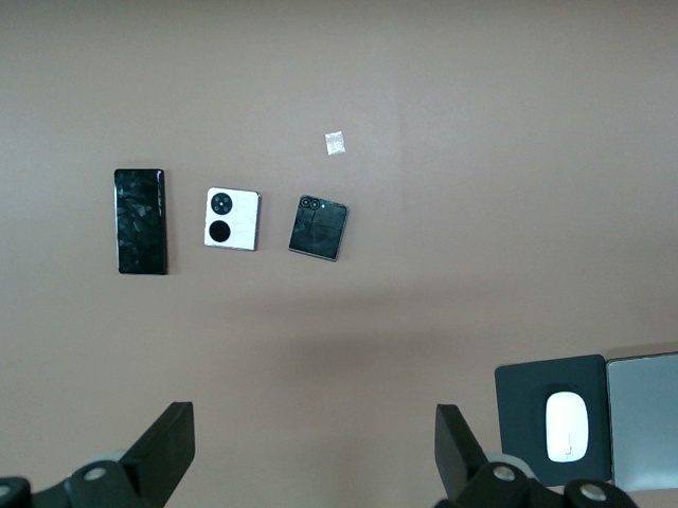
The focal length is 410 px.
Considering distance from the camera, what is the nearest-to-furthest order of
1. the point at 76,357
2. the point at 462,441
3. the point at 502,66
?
the point at 462,441, the point at 502,66, the point at 76,357

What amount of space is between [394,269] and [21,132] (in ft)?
1.933

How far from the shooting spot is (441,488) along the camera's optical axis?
2.120 feet

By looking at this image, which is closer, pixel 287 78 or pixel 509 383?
pixel 287 78

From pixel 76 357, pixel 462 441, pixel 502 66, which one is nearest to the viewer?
pixel 462 441

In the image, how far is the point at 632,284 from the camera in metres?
0.591

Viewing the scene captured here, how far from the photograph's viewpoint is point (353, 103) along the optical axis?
1.890ft

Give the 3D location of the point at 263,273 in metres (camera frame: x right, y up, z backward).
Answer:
(-0.119, -0.022, -0.617)

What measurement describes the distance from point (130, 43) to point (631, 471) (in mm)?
975

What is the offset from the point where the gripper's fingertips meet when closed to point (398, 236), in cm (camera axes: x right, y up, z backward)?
(9.3, 9.4, -43.5)

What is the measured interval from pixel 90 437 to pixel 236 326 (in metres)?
0.316

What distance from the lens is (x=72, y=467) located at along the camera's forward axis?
67.3cm

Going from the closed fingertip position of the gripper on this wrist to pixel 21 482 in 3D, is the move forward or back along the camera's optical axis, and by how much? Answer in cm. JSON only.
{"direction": "back", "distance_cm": 6.2}

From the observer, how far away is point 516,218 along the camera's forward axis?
58.7cm

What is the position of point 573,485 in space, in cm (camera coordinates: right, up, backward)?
(5.6, -5.5, -9.8)

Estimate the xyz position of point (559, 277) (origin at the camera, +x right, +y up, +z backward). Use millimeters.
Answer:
(317, -28, -595)

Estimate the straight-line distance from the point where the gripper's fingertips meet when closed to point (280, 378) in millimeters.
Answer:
496

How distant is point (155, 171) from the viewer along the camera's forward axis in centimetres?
59.5

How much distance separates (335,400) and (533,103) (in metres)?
0.521

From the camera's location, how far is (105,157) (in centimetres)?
60.5

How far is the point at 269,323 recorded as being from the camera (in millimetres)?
626

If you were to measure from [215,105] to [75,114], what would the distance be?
210 millimetres

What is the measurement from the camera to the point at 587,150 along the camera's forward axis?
0.569 metres

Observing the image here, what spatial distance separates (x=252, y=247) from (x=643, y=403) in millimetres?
624

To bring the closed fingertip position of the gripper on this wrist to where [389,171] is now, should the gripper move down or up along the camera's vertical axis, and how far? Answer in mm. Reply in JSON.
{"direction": "up", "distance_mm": 186}

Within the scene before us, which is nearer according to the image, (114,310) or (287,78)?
(287,78)

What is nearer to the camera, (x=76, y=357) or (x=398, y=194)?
(x=398, y=194)
